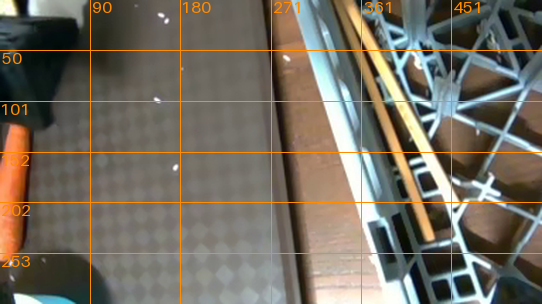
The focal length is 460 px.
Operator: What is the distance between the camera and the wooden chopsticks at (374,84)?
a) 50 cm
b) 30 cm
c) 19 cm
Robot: b
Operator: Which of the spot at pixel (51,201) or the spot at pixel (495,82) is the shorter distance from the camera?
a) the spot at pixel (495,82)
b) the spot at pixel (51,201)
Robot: a
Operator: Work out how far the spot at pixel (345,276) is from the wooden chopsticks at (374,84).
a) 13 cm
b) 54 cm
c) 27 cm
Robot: a
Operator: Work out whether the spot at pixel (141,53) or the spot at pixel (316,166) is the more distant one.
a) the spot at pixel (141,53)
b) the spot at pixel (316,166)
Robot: a
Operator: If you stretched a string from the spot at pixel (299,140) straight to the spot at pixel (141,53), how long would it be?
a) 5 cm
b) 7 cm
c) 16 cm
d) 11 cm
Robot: c
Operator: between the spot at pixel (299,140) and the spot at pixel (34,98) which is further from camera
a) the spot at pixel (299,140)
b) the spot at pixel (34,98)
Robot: a
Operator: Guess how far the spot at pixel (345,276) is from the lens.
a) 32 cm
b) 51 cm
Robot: a
